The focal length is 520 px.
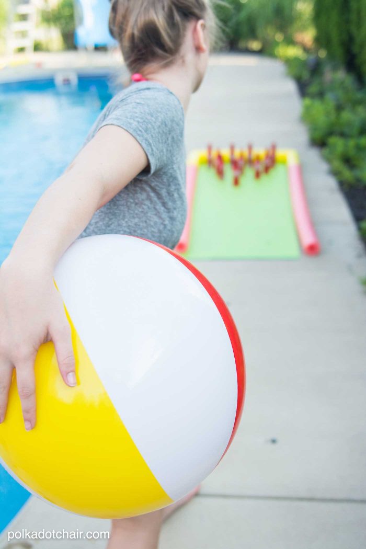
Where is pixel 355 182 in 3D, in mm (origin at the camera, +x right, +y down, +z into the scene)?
(1596, -847, 4773)

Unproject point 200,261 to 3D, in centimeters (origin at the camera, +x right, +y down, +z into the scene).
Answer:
(13, -9, 375)

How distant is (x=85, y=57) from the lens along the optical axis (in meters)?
14.3

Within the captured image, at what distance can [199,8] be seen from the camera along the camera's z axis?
5.10ft

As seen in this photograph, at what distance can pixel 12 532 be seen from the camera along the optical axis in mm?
1875

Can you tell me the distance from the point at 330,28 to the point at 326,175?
11.9 feet

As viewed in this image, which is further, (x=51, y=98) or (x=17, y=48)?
(x=17, y=48)

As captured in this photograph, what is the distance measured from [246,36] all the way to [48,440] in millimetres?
14930

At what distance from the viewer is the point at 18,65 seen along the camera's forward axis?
42.1 ft

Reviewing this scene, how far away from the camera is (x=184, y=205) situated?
1554mm

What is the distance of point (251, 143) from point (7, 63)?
9.48m

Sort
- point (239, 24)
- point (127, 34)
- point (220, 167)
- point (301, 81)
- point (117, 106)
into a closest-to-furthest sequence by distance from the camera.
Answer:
point (117, 106)
point (127, 34)
point (220, 167)
point (301, 81)
point (239, 24)

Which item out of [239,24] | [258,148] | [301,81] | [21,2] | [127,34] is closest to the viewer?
[127,34]

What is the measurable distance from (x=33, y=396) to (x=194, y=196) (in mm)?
3812

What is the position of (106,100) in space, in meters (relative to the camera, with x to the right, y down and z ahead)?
(-1.49, -3.40, 10.09)

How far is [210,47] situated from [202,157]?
3.57m

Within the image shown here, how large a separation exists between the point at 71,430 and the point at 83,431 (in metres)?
0.02

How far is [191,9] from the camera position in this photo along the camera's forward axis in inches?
59.8

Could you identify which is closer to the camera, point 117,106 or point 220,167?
point 117,106

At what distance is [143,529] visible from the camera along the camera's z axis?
4.65 ft

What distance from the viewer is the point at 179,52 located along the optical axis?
1.52m

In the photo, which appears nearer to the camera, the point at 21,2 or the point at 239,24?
the point at 239,24

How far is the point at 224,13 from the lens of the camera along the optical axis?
43.1ft
